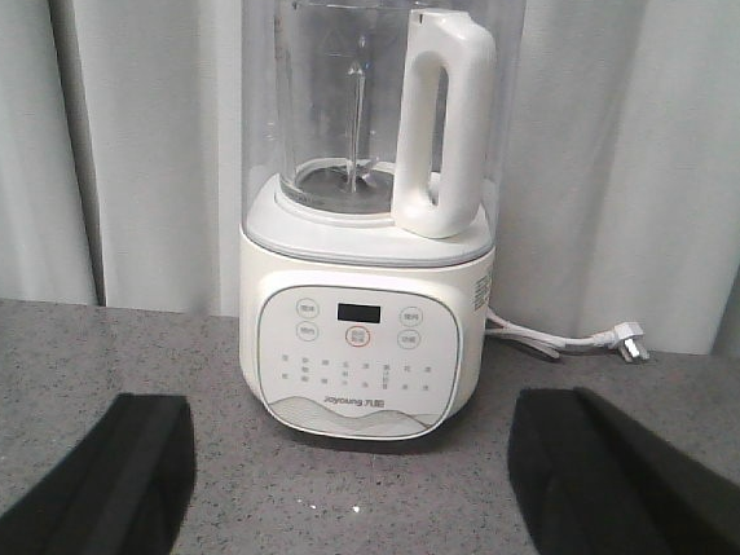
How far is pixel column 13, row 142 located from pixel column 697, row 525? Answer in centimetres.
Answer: 66.3 cm
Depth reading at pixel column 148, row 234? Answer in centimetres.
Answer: 63.7 cm
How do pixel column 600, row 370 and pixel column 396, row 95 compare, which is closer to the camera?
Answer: pixel column 396, row 95
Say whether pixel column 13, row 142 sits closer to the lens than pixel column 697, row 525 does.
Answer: no
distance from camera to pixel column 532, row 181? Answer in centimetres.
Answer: 60.1 cm
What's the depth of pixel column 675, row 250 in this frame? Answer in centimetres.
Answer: 62.2 cm
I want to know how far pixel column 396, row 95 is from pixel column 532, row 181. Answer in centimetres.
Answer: 20.8 cm
